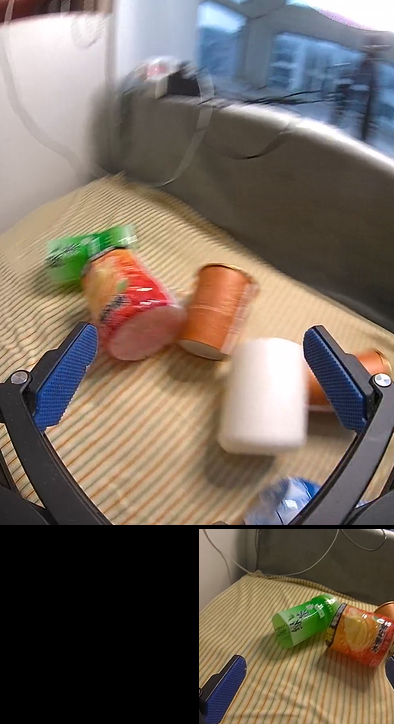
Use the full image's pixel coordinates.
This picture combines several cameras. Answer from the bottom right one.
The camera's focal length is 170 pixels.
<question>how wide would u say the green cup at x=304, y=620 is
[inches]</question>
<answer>Somewhere near 2 in.</answer>
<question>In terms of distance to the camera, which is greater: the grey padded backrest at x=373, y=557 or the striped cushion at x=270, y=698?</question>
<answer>The grey padded backrest is more distant.</answer>
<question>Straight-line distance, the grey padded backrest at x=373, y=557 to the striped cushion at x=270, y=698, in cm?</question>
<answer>~41 cm</answer>
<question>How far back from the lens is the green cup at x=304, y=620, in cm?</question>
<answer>About 25 cm from the camera.</answer>
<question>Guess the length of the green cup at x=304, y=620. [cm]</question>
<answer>It's 12 cm long.</answer>
